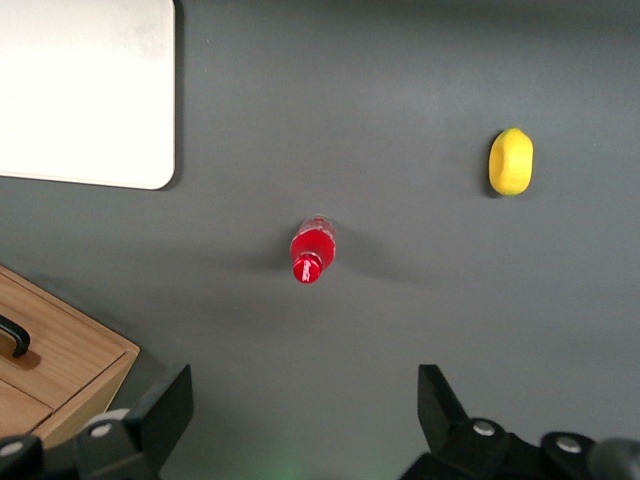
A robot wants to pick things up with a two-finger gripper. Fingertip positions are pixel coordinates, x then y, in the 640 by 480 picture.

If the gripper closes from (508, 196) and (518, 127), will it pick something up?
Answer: Yes

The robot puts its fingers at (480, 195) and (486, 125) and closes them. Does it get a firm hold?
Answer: No

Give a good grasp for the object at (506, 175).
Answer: [[478, 162], [538, 162]]

